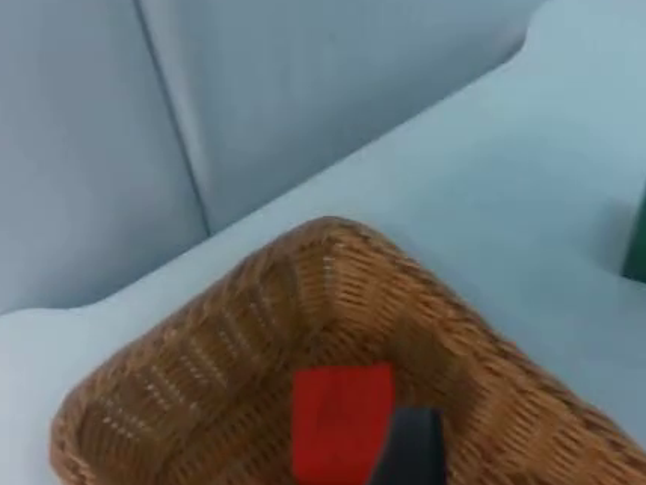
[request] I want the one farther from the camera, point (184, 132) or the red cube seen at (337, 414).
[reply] Farther: point (184, 132)
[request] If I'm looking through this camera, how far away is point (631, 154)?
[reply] Somewhere near 589 mm.
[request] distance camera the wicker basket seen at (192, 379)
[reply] Roughly 486 mm.
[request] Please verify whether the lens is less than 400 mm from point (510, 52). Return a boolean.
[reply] false
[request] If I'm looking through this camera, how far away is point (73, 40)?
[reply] It's roughly 457 mm from the lens.
